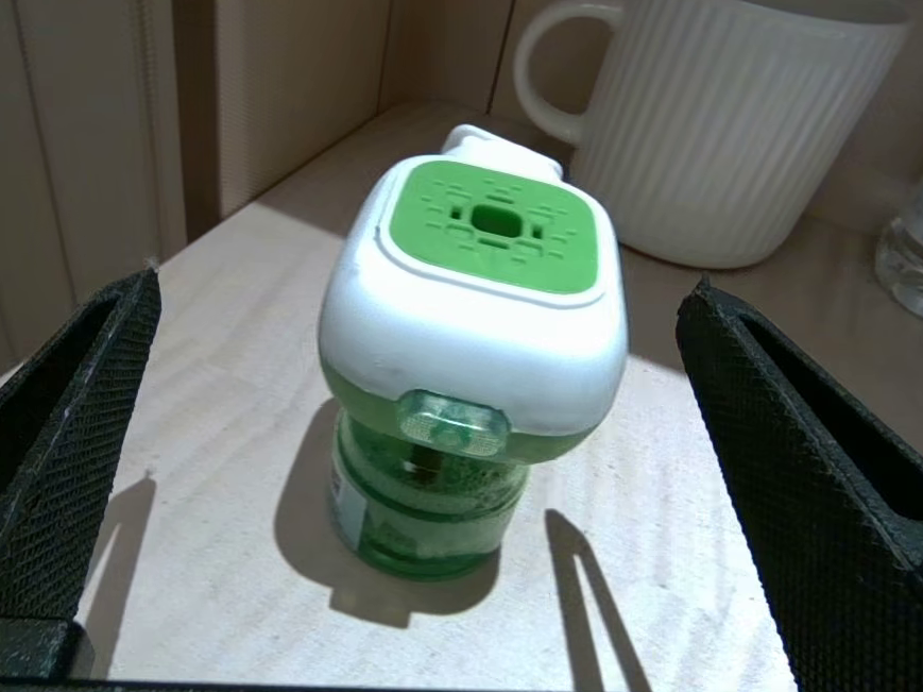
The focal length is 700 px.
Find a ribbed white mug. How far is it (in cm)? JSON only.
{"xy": [757, 43], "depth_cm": 21.6}
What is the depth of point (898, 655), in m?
0.070
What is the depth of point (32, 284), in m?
0.726
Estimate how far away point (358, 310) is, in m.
0.105
